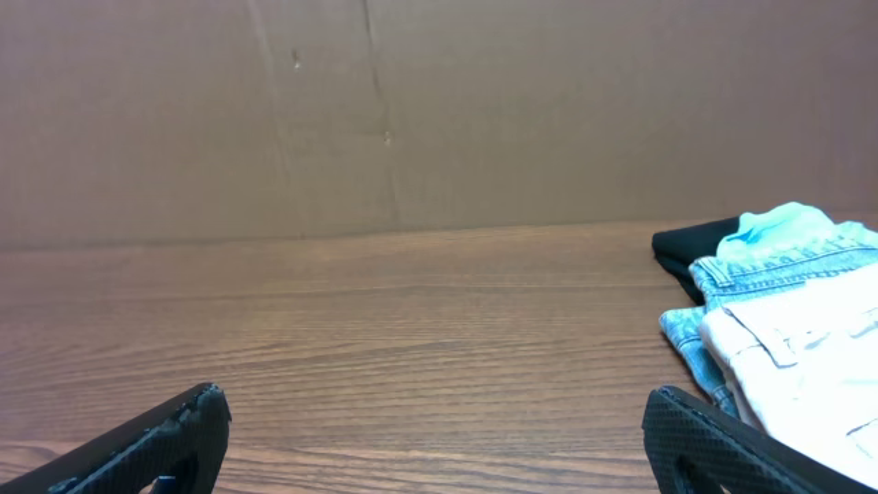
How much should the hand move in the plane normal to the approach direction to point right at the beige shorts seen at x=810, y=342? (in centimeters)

25.4 right / 11.4 down

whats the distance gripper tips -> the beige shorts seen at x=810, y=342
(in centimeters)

32.9

